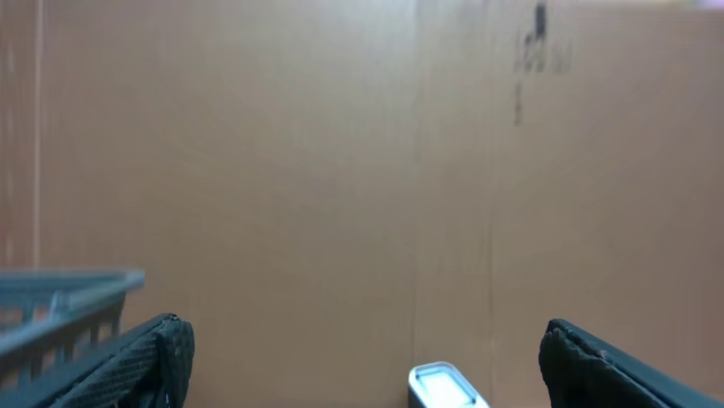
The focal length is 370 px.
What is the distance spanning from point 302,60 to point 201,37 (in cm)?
17.3

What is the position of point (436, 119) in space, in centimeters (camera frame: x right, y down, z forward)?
(12.9, -15.1, 65.4)

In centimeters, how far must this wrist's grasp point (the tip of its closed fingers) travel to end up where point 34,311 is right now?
44.8

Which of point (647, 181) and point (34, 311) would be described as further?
point (647, 181)

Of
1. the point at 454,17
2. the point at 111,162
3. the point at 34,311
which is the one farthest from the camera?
the point at 454,17

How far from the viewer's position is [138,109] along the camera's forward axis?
0.610 m

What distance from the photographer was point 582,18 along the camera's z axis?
2.240 ft

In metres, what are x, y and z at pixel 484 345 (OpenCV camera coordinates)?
(0.221, 0.256, 0.667)

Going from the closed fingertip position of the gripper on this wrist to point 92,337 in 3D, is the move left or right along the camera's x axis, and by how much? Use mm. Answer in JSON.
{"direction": "left", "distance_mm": 234}

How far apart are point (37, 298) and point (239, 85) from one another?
408 millimetres

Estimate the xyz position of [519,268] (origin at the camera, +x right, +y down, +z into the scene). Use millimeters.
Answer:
(287, 117, 673)

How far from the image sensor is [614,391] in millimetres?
69

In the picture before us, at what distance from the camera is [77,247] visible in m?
0.604

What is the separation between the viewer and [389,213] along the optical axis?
0.648 metres

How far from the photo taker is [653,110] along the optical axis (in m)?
0.699

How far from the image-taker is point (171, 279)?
0.618m

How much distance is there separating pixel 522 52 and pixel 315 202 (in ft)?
1.527

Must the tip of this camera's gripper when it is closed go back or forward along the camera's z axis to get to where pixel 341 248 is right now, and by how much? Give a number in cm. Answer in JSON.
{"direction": "forward", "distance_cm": 54.5}

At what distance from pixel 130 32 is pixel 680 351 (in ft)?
3.818

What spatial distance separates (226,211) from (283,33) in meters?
0.320

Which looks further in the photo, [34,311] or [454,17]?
[454,17]

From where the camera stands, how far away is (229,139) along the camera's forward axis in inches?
24.53

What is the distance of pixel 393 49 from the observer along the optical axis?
0.647 m

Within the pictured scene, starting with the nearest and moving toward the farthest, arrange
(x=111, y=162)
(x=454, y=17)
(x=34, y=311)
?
(x=34, y=311), (x=111, y=162), (x=454, y=17)

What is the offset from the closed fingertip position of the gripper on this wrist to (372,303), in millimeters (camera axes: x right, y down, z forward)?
(17, 140, 551)

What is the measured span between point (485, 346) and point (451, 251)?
0.187m

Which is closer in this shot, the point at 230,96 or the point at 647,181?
the point at 230,96
